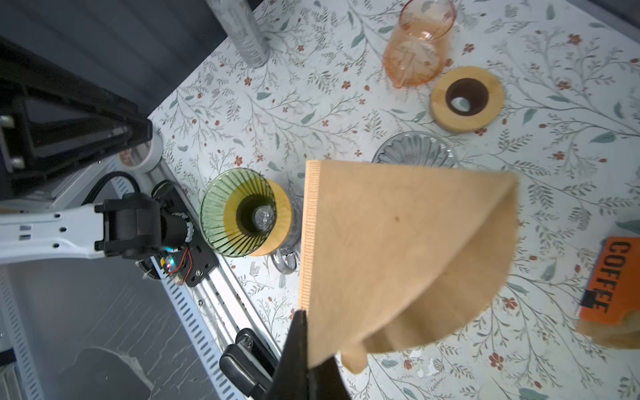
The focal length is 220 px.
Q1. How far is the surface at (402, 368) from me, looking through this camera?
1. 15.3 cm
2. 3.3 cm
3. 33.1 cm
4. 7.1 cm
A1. 3

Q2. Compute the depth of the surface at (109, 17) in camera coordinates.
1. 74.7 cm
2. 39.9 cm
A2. 2

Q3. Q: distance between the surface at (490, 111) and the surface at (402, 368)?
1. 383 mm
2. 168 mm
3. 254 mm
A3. 1

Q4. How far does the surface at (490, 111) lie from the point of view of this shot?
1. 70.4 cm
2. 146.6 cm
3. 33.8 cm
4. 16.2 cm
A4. 3

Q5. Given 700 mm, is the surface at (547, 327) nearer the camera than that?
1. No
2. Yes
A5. 2

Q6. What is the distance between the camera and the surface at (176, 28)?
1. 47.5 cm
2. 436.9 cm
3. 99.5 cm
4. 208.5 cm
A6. 1

